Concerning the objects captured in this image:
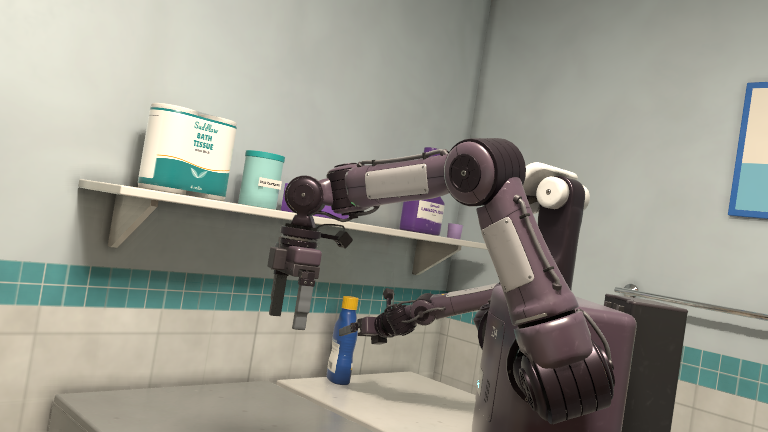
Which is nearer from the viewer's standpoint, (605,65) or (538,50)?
(605,65)

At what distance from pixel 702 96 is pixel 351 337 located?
4.159 feet

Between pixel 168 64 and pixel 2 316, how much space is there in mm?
702

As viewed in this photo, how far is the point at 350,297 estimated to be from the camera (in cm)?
205.3

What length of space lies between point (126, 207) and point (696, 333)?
1562mm

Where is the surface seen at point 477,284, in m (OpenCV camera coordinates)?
(0.344, 0.252, 2.400)

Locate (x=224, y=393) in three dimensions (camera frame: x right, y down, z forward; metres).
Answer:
(-0.422, 0.469, 1.726)

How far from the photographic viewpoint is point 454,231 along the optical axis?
2.239 m

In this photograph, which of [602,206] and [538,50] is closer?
[602,206]

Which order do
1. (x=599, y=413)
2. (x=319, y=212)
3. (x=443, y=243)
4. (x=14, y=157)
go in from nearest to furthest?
1. (x=599, y=413)
2. (x=319, y=212)
3. (x=14, y=157)
4. (x=443, y=243)

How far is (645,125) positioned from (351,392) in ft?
3.998

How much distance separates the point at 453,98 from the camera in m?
2.422

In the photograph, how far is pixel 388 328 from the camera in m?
1.755

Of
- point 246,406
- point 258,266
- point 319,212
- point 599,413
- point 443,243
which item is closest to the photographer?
point 599,413

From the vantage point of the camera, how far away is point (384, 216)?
7.312 ft

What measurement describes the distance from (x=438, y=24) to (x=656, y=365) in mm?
1610

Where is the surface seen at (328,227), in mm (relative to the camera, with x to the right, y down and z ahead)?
(-175, 36, 2059)

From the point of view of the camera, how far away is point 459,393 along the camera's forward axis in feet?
7.042

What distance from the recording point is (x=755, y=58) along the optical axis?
6.006ft

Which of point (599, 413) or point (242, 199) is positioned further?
point (242, 199)

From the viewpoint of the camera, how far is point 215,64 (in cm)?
173.2

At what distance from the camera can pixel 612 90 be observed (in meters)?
2.121

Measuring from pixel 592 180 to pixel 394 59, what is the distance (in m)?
0.766
